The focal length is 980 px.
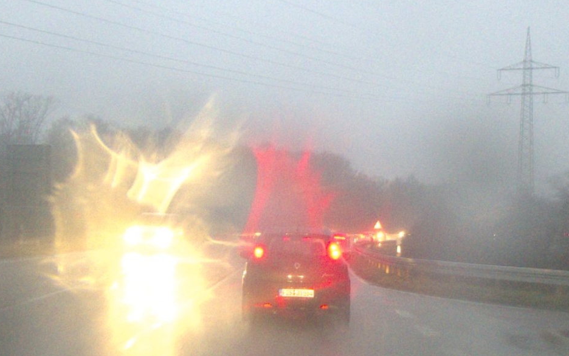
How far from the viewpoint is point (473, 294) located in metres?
23.3

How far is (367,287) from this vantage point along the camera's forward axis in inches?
544

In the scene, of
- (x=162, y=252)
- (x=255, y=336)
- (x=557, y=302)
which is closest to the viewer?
(x=255, y=336)

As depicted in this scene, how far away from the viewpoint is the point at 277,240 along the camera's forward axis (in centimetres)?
1374

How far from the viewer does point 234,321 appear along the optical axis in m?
13.5

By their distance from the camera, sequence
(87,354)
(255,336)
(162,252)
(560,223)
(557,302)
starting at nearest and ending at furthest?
(87,354)
(255,336)
(557,302)
(560,223)
(162,252)

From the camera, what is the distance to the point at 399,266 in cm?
2902

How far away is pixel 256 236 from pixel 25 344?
3515mm

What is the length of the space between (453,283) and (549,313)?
3.87 m

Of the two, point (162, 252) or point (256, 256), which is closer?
point (256, 256)

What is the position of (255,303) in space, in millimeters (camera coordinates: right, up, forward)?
(-411, -1667, 13672)

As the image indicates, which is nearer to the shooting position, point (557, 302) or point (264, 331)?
point (264, 331)

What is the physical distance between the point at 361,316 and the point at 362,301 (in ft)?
0.75

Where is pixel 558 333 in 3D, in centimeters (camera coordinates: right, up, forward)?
(391, -211, 1383)

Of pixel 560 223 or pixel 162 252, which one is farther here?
pixel 162 252

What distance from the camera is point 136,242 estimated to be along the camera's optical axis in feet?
154

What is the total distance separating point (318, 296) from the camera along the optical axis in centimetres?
1362

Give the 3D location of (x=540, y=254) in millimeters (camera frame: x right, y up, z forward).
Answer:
(7243, -2052, 27576)

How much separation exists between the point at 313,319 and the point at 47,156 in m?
34.2

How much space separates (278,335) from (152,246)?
1344 inches

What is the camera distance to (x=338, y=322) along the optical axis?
13.6 meters

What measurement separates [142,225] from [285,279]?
34.2m

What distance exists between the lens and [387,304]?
13597 millimetres
